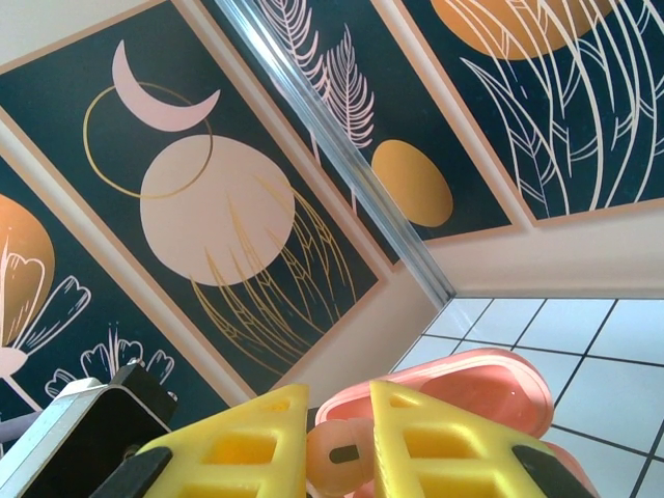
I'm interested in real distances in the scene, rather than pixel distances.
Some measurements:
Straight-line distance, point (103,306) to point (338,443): 0.617 m.
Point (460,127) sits 0.567 m from the camera.
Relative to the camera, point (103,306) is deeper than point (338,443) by 0.516 m.
